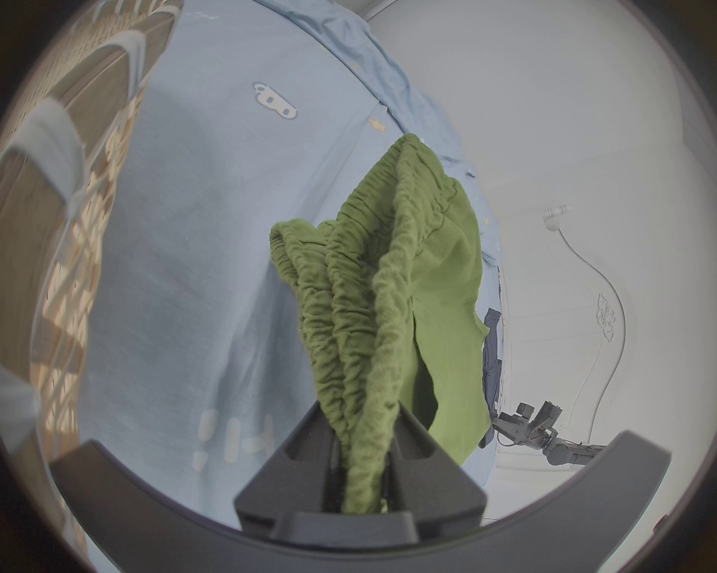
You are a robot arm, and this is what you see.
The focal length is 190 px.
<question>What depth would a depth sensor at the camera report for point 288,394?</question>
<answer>4.1 in</answer>
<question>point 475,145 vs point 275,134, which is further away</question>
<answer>point 475,145</answer>
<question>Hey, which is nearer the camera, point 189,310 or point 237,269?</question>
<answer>point 189,310</answer>
